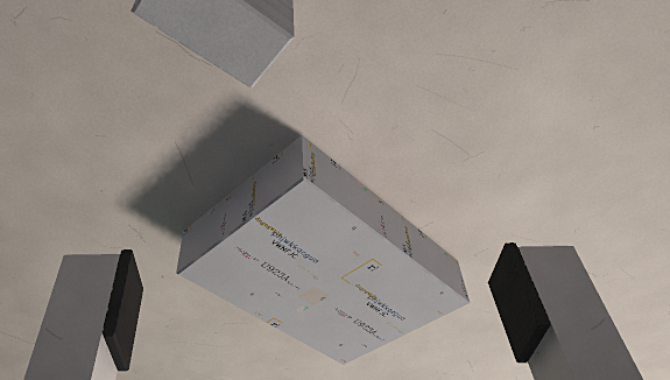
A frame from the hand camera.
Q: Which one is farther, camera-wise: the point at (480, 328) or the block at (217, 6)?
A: The point at (480, 328), I'd say.
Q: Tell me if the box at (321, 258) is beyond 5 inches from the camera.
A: yes
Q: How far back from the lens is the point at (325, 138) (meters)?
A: 0.227 meters.
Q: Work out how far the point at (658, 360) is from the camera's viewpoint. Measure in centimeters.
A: Close to 36.3 centimeters.
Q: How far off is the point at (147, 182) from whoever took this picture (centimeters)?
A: Somewhere near 23.6 centimeters.
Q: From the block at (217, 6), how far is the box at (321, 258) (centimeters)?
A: About 11.6 centimeters apart.
